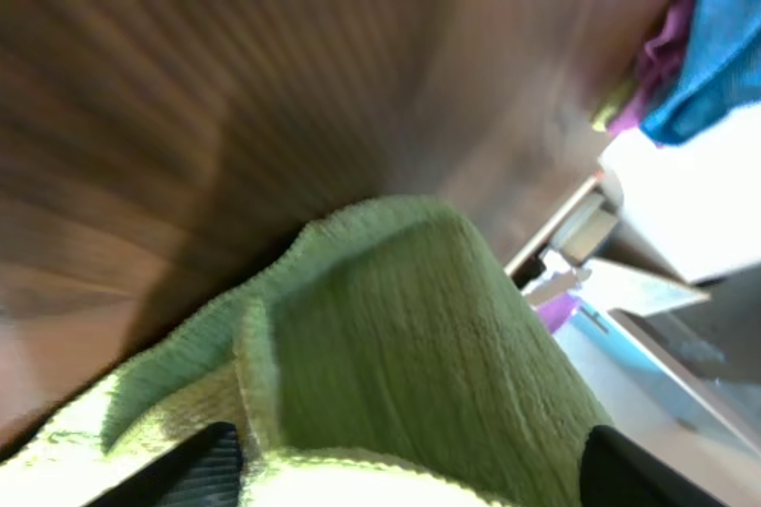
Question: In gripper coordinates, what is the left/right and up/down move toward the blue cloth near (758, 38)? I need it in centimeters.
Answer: right: 24.1; up: 7.0

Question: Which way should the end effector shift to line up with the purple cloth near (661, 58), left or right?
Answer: right

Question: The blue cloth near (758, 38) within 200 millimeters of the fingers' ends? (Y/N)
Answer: N

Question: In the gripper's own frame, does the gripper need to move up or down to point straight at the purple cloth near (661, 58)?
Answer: up

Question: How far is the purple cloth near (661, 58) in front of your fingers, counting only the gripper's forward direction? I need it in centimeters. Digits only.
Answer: 33.6

